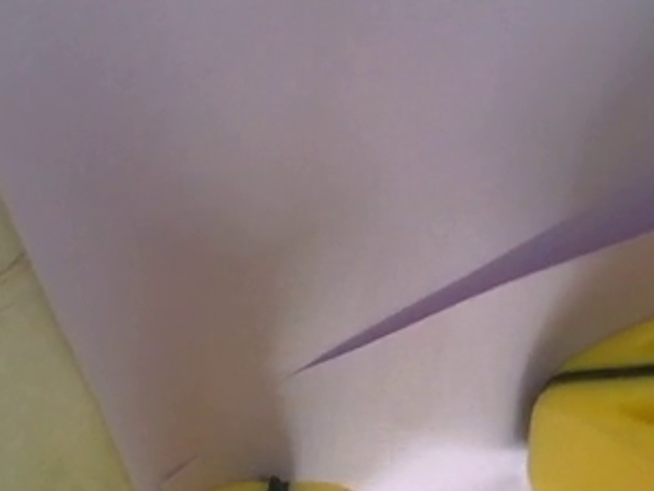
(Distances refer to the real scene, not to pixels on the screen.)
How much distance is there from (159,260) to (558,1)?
0.044 metres

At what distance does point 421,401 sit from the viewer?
98mm

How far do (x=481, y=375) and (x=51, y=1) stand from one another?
0.211 feet

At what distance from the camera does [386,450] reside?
3.91 inches

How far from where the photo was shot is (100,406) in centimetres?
7.8

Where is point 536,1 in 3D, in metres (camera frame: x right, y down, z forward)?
(0.019, -0.022, 0.079)

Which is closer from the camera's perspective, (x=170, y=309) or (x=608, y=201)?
(x=170, y=309)

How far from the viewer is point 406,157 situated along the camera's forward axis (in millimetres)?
81

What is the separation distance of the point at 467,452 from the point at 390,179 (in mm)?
42

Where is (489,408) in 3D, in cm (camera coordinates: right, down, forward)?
(1.9, 1.9, 10.4)

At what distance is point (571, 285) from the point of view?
0.101 metres

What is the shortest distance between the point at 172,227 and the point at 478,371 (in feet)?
0.144

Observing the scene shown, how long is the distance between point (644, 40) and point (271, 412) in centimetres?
5.3

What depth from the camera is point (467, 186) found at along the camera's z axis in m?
0.086

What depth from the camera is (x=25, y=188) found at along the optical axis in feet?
0.213

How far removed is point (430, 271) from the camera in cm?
8.9

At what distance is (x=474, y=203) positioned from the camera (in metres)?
0.088

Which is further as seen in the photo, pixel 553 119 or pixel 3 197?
pixel 553 119

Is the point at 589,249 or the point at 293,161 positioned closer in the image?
the point at 293,161

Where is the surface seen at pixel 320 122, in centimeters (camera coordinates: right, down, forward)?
(-0.1, -1.1, 7.4)
